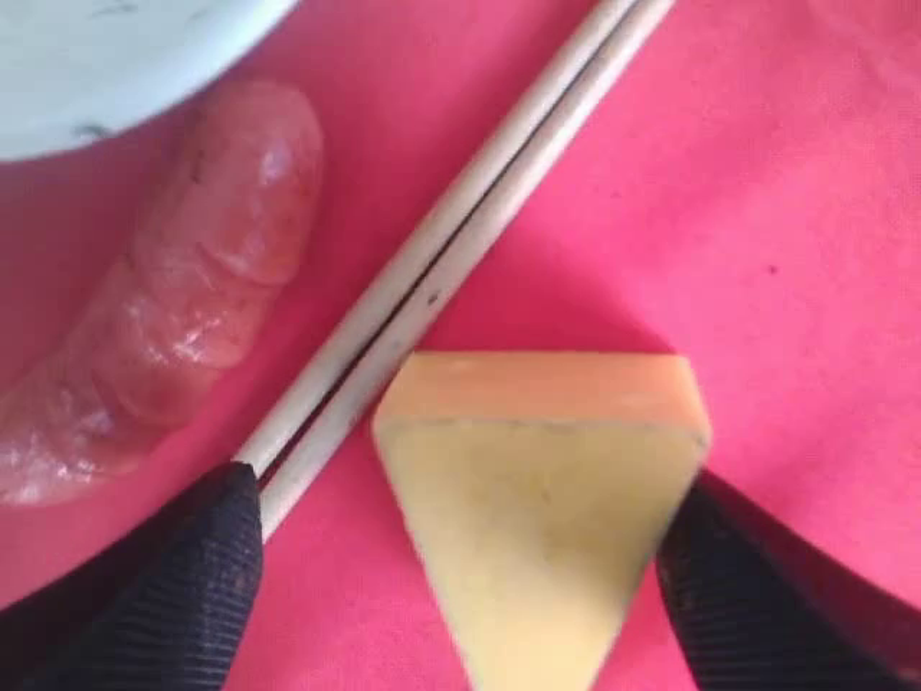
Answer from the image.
Where do I need to move, side to side and up and down, to be pointing at the yellow cheese wedge?
Right 0.5 in / up 0.6 in.

What's the range from the camera to the yellow cheese wedge?
Approx. 4.1 in.

